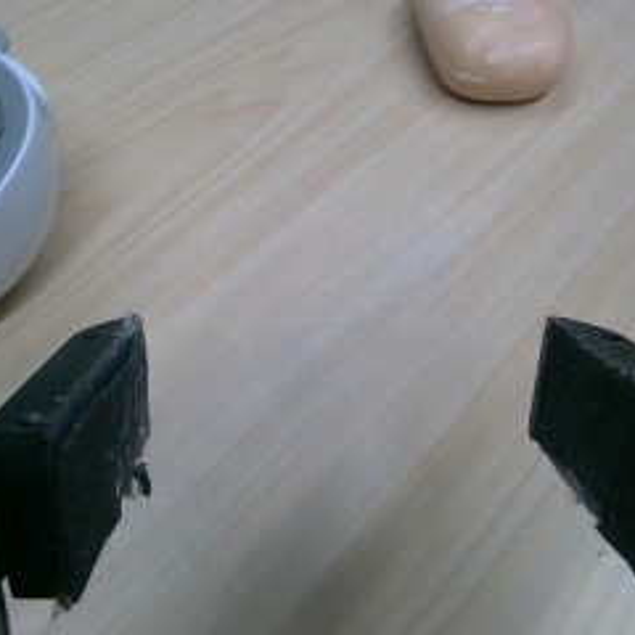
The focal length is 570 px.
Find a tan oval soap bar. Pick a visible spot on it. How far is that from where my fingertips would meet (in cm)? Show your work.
Where the fingertips would meet: at (343, 350), depth ≈ 11.2 cm
Tan oval soap bar: at (498, 43), depth ≈ 21.2 cm
Forward = object depth - fingertip depth = 21.2 - 11.2 = 10.0 cm
Right of the fingertips ≈ 6.8 cm
Down from the fingertips ≈ -10.8 cm
Distance = sqrt(forward^2 + right^2 + down^2) = sqrt(10.0^2 + 6.8^2 + (-10.8)^2) = 16.2 cm
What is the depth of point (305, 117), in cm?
22.0
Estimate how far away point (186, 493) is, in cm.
14.3
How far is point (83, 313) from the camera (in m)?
0.173
